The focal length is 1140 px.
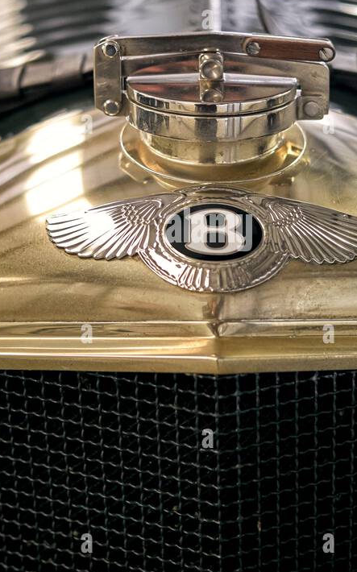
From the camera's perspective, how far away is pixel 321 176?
1.23 meters

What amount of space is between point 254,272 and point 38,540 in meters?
0.41

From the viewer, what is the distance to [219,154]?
47.3 inches

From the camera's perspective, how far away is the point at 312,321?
1.13 metres

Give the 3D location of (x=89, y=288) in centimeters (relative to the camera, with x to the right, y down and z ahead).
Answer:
(-9, 0, 116)

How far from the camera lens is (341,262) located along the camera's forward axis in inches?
45.5

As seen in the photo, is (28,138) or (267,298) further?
(28,138)

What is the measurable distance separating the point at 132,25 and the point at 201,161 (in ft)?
1.46

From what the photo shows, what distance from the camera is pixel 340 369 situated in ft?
3.72

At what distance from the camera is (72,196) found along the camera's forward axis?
123 cm

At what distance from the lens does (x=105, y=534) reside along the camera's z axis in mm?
1269

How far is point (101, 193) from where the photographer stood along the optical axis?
4.02 ft

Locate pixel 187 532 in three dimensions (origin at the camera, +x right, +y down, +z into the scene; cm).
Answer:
(1, 26, 123)

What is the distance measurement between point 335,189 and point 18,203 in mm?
345

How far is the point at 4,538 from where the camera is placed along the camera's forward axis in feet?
4.27

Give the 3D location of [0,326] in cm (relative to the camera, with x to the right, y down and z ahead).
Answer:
(-18, 4, 116)

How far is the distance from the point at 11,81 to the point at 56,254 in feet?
1.11

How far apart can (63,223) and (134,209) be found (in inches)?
3.1

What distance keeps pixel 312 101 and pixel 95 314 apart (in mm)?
327

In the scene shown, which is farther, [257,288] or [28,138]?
[28,138]
